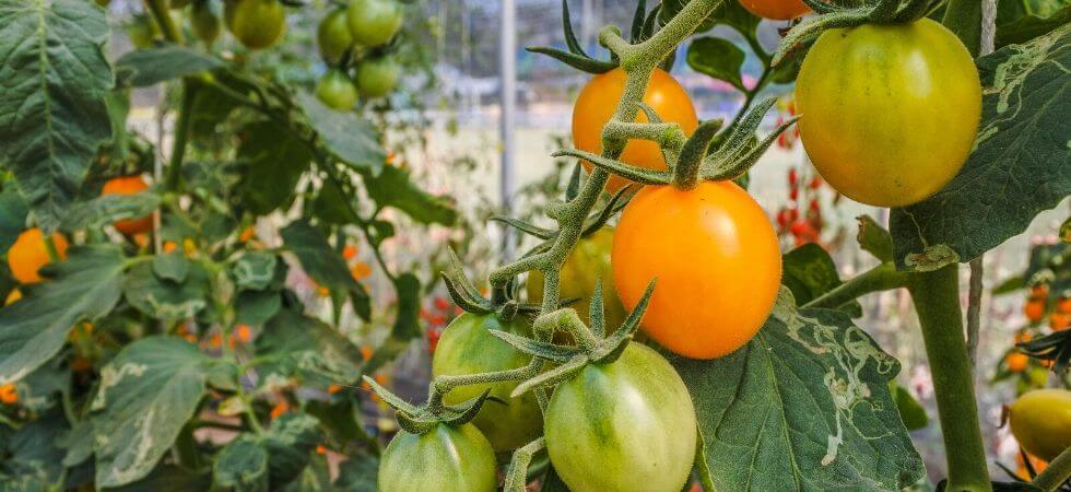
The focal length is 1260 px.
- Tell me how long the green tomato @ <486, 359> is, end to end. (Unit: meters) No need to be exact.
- 0.04 meters.
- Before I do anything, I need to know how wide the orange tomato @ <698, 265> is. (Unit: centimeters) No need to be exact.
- 4 centimeters.
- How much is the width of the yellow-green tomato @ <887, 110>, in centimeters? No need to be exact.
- 4 centimeters.
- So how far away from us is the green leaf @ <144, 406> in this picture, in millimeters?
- 524 millimeters.
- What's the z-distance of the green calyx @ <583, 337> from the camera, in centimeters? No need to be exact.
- 27 centimeters.
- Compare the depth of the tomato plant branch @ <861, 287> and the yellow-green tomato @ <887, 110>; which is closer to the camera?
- The yellow-green tomato.
